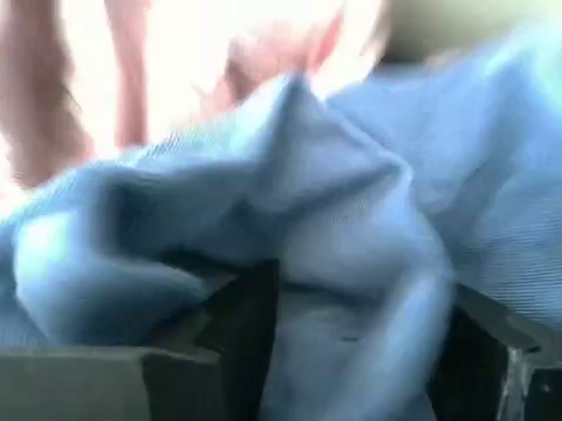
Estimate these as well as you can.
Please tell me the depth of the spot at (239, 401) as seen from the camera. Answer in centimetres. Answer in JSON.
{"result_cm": 7.0}
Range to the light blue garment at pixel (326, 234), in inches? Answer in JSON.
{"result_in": 3.8}
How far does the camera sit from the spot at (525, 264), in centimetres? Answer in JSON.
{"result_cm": 9.4}
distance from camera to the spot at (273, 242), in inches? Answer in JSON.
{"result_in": 3.9}
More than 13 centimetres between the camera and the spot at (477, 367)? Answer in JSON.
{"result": false}
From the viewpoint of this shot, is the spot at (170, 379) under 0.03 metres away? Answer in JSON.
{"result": false}
